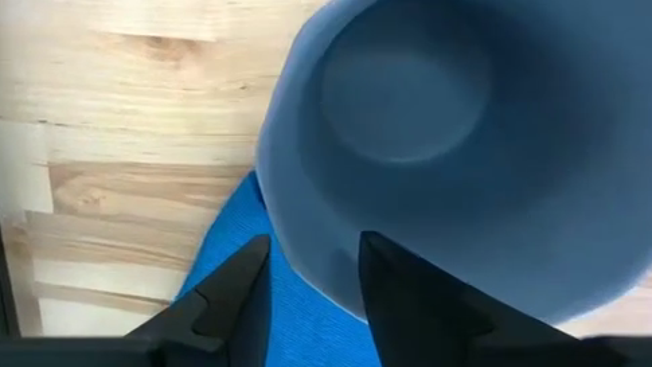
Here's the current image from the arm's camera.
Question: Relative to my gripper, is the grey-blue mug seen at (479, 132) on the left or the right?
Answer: Right

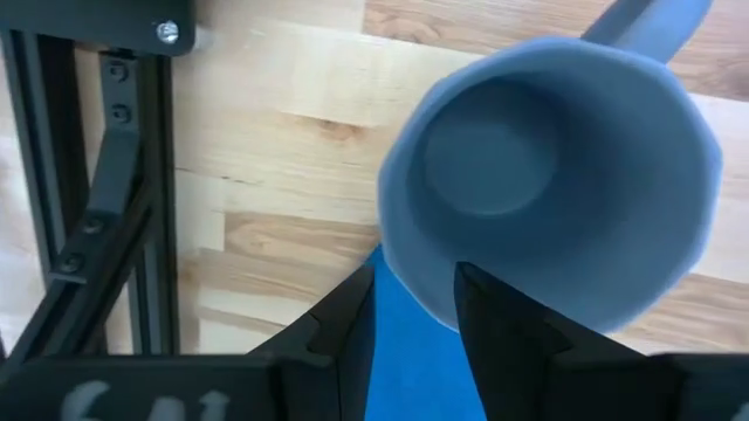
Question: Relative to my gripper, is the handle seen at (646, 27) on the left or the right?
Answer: Right

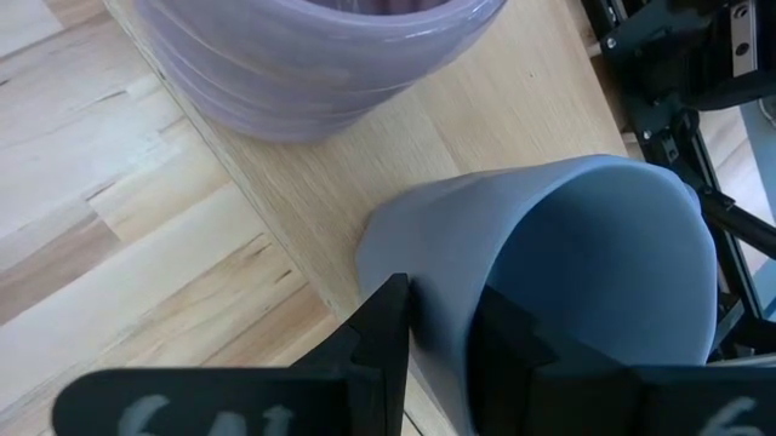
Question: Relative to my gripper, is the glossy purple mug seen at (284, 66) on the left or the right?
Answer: Left

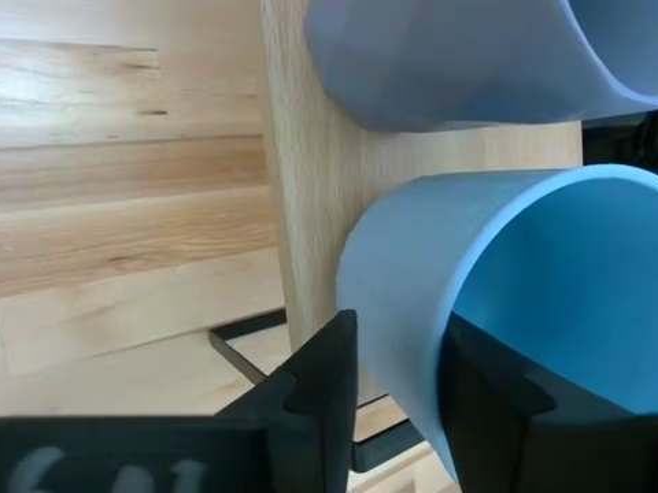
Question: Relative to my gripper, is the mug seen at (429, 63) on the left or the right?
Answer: Right

